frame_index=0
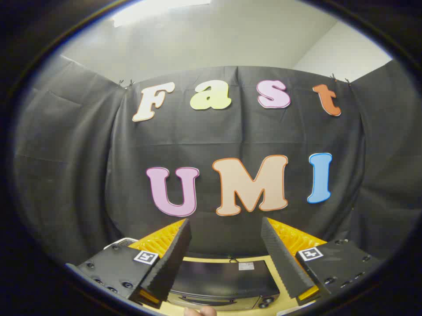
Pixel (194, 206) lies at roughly 65.7cm from the camera.
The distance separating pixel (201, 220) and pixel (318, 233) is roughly 67.8cm.
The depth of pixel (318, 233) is 53.9cm.
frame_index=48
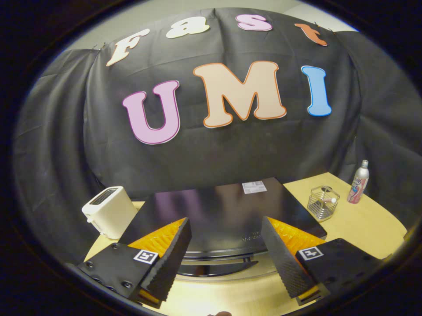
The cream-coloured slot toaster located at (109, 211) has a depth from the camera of 36.3cm.
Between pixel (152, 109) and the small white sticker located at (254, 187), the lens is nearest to the small white sticker located at (254, 187).
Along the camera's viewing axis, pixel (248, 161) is 61.0cm out.
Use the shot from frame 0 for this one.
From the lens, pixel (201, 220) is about 64.3cm away.
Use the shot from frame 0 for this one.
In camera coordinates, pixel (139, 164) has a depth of 74.1cm.
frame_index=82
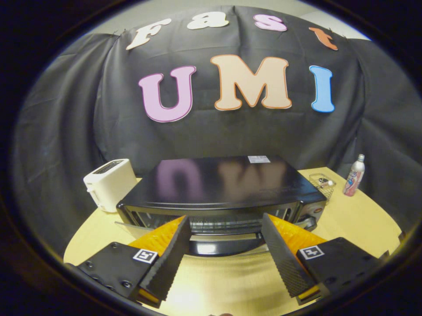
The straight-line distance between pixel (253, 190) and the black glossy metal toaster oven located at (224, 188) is 4.5cm.
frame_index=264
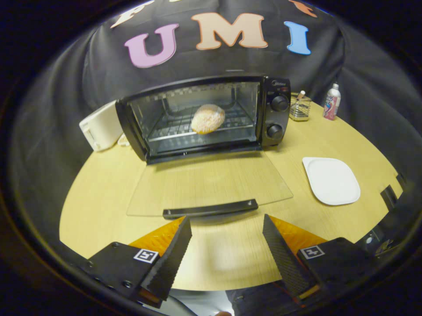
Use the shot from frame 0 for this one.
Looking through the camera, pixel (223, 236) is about 61.7cm away.
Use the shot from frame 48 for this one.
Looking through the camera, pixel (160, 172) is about 64.9cm away.
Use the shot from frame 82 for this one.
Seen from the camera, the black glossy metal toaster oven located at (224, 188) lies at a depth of 22.0cm.
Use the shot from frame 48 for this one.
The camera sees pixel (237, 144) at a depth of 58.7cm.
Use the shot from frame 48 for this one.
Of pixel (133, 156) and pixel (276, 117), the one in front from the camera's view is pixel (276, 117).
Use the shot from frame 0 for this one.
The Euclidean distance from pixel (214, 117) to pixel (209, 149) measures 18.8cm.
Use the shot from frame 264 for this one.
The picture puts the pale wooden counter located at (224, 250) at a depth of 17.7cm.
